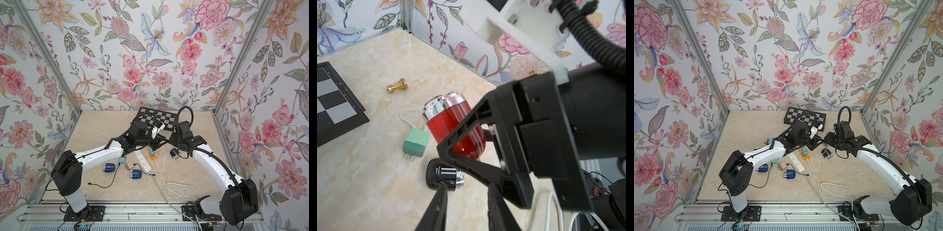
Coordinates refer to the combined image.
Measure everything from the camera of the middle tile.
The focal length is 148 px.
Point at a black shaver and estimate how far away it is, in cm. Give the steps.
Location: (445, 177)
Edges: (426, 173), (463, 176)
Apparent size = sqrt((463 - 426)**2 + (176 - 173)**2) = 37 px
Actual size ~ 6.9 cm
Distance from the camera = focal length * actual size / apparent size = 148 * 6.9 / 37 = 27.6 cm
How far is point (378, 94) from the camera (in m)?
0.368
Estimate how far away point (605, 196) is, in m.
0.317
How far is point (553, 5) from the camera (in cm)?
8.2
